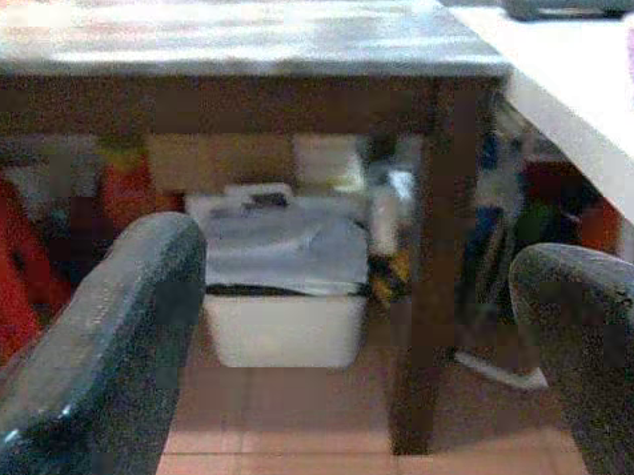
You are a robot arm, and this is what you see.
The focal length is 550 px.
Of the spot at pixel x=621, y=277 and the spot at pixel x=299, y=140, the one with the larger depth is the spot at pixel x=299, y=140.
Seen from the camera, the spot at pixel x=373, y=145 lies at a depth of 121 centimeters.
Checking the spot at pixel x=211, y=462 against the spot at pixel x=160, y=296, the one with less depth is the spot at pixel x=160, y=296.
